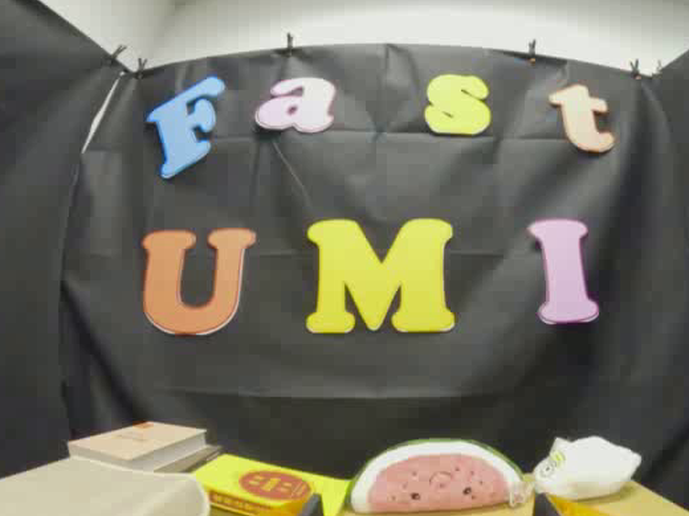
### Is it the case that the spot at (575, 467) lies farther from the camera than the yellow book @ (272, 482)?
No.

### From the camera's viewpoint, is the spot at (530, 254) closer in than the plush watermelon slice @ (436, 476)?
No.

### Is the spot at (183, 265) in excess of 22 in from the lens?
Yes.

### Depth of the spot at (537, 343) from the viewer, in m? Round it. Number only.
0.92

